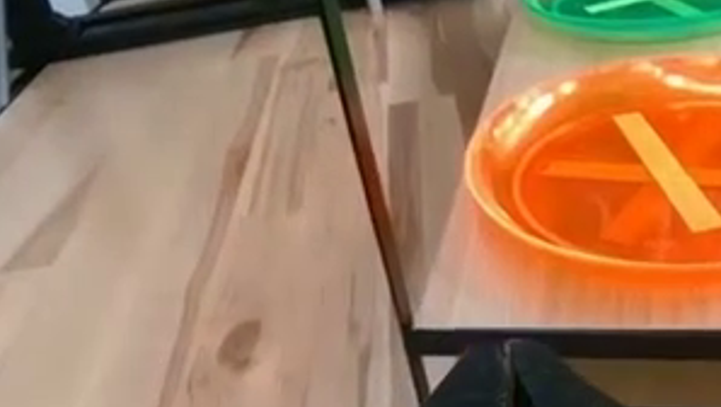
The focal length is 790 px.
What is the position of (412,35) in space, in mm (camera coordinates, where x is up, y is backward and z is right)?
(136, -643, 44)

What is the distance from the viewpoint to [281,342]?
342 millimetres

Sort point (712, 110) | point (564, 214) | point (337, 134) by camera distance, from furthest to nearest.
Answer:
point (337, 134) > point (712, 110) > point (564, 214)

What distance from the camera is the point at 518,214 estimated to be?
0.900ft

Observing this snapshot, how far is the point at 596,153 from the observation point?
297 millimetres

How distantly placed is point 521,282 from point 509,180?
6.3 cm

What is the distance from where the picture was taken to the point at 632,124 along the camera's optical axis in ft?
1.009

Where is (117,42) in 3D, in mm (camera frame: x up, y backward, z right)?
(149, -760, -223)

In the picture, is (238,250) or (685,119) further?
(238,250)

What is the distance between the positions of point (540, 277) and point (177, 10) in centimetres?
60.6

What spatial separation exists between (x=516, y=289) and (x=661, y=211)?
0.062 m

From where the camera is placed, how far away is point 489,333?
0.740 ft

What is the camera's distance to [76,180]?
1.739 ft

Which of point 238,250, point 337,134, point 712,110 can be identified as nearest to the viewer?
point 712,110

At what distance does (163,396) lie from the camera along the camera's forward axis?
32.9 cm

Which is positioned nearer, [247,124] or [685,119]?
[685,119]

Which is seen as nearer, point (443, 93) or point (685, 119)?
point (685, 119)

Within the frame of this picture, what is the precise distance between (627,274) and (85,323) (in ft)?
0.874

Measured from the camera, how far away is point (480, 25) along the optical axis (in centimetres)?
62.9

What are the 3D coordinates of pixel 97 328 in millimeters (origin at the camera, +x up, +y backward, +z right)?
(-59, -381, -123)

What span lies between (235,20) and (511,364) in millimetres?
689

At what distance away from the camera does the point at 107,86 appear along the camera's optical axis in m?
0.684

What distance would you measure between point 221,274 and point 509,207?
173 millimetres
